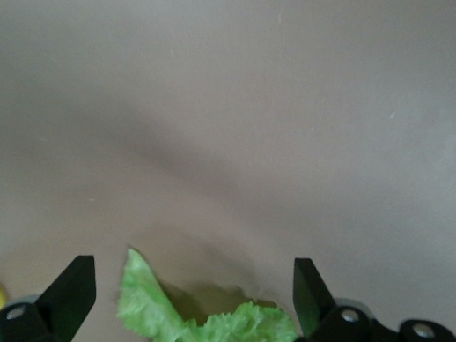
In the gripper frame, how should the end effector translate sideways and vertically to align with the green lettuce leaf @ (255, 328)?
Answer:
right: 4.0 centimetres, down: 9.6 centimetres
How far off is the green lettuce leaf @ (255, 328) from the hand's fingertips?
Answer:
approx 13.6 centimetres
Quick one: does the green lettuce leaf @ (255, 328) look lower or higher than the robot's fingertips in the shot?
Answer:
lower
